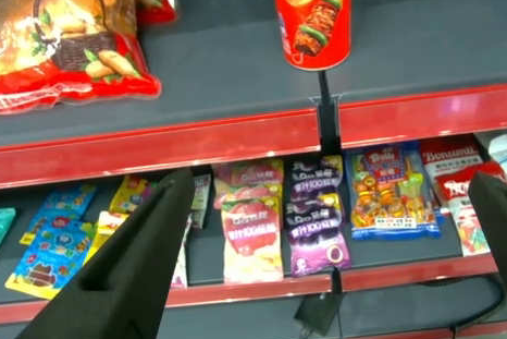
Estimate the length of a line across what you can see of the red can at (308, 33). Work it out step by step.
Physical size ≈ 6.1 cm
Edges: (281, 33), (349, 33)
Size in the image = 349 - 281 = 68 px
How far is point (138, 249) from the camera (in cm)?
9.0
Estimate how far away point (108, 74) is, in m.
0.34
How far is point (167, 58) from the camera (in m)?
0.37
